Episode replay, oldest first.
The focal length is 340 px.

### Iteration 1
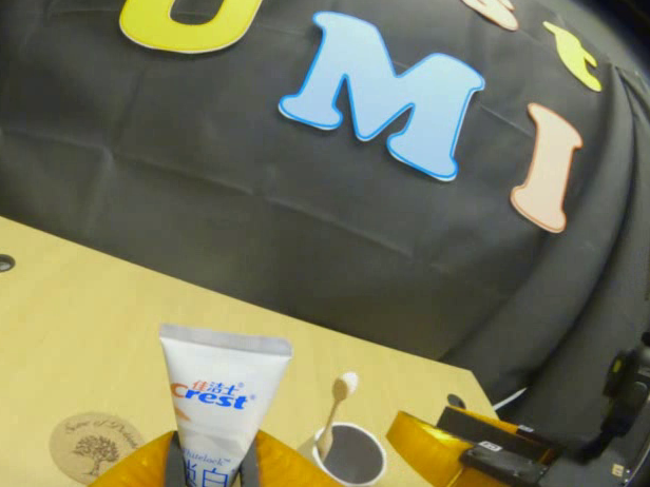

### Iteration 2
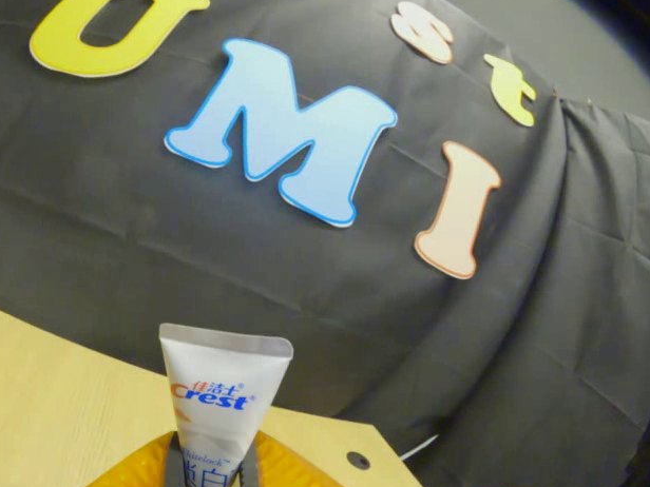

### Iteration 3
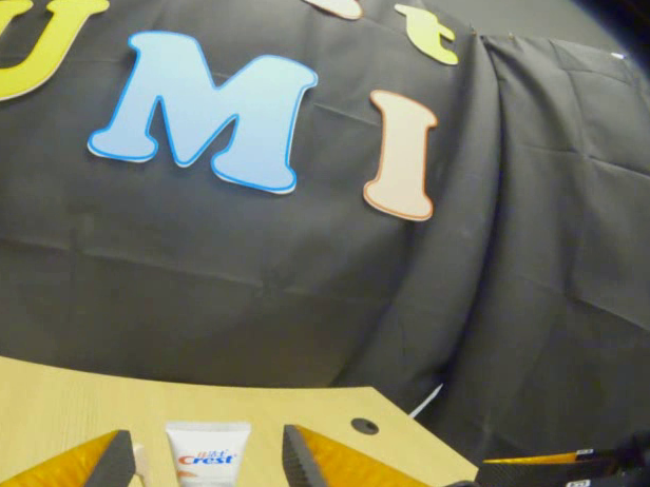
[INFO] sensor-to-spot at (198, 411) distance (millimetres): 451
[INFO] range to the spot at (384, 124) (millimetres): 775
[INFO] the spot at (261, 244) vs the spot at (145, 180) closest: spot at (145, 180)
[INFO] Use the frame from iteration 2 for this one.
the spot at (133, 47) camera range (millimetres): 533
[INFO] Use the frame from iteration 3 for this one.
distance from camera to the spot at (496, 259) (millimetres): 856
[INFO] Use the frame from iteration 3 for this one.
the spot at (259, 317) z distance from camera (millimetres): 678
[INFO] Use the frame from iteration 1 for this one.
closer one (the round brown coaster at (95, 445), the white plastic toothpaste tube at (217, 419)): white plastic toothpaste tube
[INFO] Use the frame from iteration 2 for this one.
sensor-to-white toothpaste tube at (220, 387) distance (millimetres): 87
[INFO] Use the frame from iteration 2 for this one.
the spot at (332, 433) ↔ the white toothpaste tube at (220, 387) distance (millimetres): 670
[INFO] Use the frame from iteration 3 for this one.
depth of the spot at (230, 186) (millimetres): 631
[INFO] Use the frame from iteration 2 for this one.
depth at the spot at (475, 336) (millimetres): 891
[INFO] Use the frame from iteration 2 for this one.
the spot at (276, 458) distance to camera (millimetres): 106
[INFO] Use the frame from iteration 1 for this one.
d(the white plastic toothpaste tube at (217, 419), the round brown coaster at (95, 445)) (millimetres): 277
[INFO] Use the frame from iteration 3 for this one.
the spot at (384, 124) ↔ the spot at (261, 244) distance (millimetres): 448
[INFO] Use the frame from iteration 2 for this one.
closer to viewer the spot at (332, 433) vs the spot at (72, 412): spot at (72, 412)
